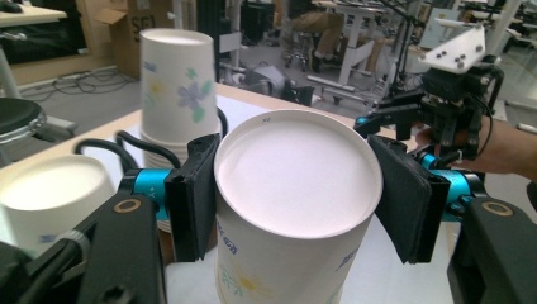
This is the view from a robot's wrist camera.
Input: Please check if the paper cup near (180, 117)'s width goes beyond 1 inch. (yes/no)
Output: yes
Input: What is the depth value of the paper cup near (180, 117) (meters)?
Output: It's 0.217 meters away.
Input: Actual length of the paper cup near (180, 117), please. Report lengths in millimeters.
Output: It comes to about 91 millimeters.
